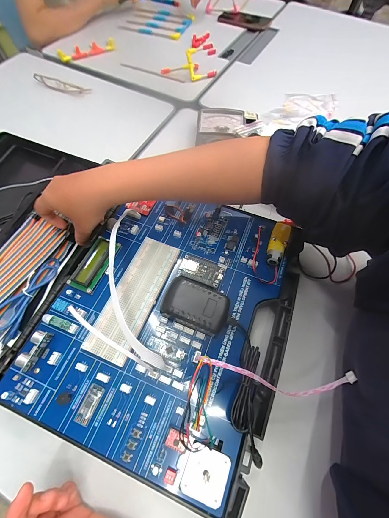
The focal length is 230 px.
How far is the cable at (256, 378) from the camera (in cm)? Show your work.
Edges: (194, 360), (355, 380)
True span ~ 17.9 cm
Span in the image = sqrt((355 - 194)**2 + (380 - 360)**2) = 162 px
Distance = focal length * true span / span in the image = 230 * 17.9 / 162 = 25.4 cm
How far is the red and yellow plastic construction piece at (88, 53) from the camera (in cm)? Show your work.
Edges: (58, 57), (114, 44)
True span ~ 15.5 cm
Span in the image = sqrt((114 - 58)**2 + (57 - 44)**2) = 57 px
Distance = focal length * true span / span in the image = 230 * 15.5 / 57 = 62.5 cm
